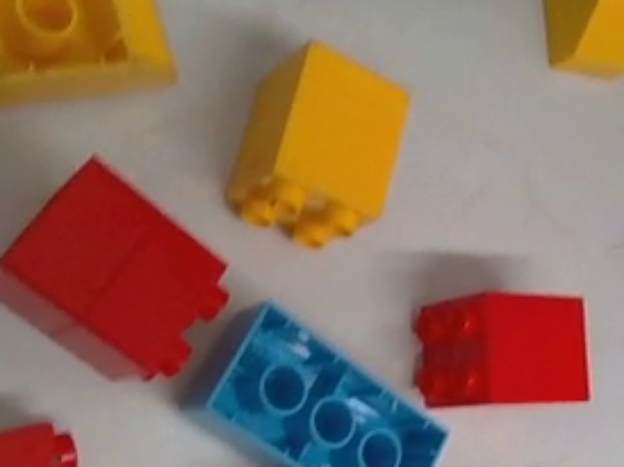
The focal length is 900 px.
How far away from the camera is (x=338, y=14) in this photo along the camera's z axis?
0.278 metres

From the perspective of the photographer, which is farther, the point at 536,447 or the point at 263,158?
the point at 536,447

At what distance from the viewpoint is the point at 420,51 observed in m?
0.291

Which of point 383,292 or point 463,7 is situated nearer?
point 383,292

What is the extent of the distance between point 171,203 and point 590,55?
159 mm

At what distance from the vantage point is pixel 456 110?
0.960 ft

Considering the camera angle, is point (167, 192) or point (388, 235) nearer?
point (167, 192)

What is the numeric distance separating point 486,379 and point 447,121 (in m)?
0.091

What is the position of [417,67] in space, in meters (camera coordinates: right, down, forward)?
(0.034, -0.053, 0.289)

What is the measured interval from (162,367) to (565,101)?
7.25 inches

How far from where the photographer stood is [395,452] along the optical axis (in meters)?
0.232

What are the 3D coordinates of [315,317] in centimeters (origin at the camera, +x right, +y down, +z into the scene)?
(0.1, 2.4, 25.4)

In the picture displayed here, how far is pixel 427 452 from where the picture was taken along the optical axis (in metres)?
0.237

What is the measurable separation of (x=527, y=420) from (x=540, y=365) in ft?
0.133

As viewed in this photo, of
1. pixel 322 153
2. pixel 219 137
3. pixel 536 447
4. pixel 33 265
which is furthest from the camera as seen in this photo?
pixel 536 447

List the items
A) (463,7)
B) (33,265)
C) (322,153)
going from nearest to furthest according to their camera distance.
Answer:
(33,265) → (322,153) → (463,7)

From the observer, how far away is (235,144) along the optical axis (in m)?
0.253

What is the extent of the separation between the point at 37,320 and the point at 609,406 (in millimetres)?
191

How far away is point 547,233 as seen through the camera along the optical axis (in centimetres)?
30.1

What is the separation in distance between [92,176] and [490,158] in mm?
142

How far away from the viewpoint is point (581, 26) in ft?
0.994

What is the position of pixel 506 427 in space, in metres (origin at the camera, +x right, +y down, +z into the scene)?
(0.062, 0.062, 0.277)

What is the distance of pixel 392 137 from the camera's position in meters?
0.240
